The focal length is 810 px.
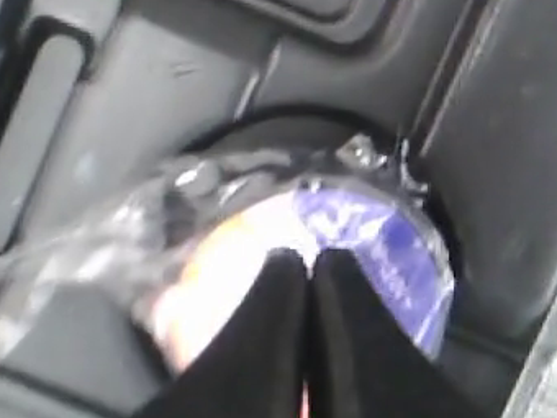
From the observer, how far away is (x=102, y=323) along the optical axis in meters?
0.159

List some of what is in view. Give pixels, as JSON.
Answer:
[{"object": "tape roll", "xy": [375, 249]}]

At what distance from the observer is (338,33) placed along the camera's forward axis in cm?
15.7

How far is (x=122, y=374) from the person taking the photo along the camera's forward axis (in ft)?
0.526

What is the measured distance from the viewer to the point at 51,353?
6.29 inches

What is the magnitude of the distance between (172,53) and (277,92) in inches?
0.86

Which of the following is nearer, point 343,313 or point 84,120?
point 343,313

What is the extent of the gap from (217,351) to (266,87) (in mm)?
80

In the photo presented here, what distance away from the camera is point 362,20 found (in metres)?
0.156

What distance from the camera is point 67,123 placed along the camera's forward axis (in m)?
0.159

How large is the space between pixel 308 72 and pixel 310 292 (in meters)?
0.066

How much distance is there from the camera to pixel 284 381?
0.270 ft

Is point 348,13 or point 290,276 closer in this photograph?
point 290,276

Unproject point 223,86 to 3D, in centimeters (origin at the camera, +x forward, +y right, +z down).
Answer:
(15.7, -1.1, -2.4)

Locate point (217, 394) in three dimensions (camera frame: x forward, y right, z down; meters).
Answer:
(0.079, -0.006, 0.017)

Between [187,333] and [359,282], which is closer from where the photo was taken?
[359,282]

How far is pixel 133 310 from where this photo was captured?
0.516 ft
